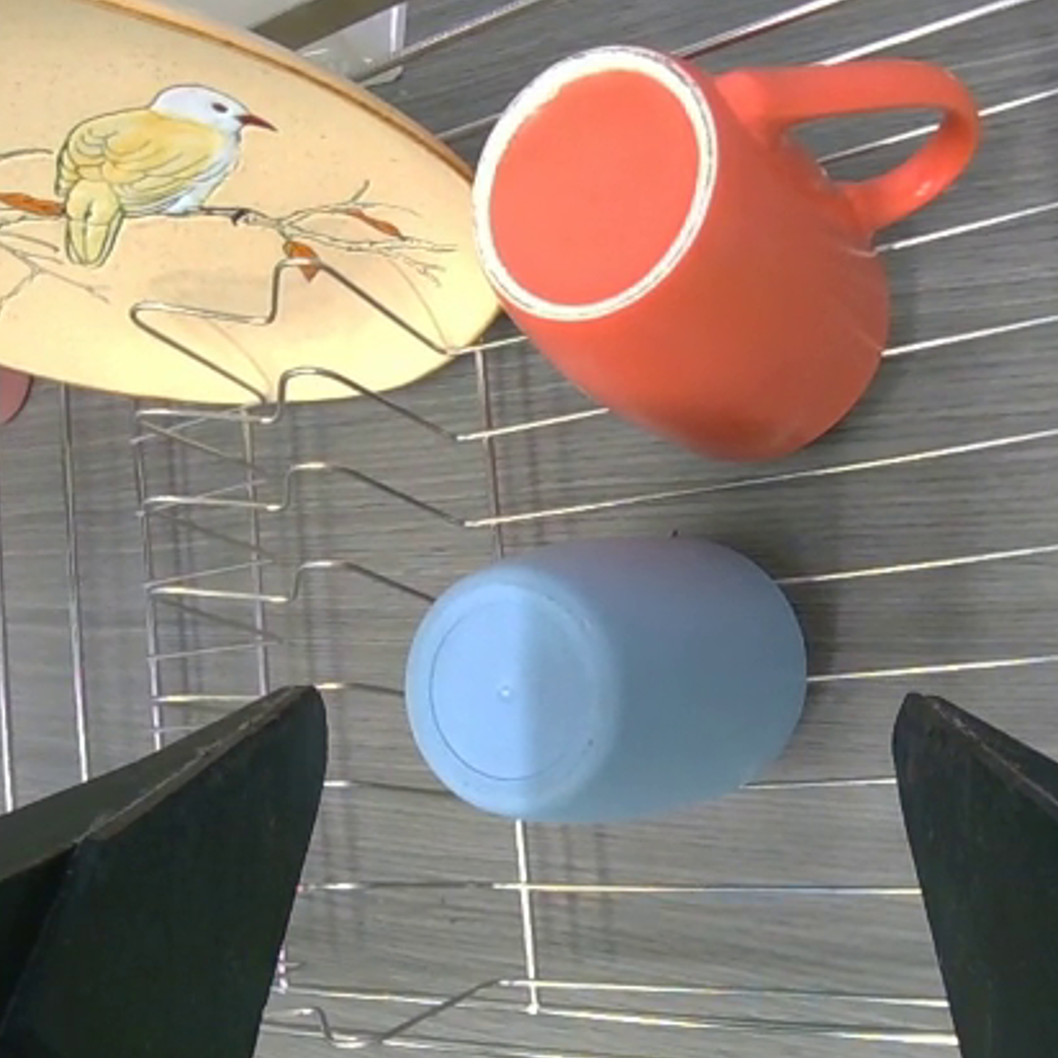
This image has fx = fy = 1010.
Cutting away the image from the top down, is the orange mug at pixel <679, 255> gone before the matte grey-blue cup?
Yes
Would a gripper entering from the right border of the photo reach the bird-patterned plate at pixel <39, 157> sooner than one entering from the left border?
No
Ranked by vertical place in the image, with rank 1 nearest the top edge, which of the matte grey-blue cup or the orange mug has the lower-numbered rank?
The orange mug
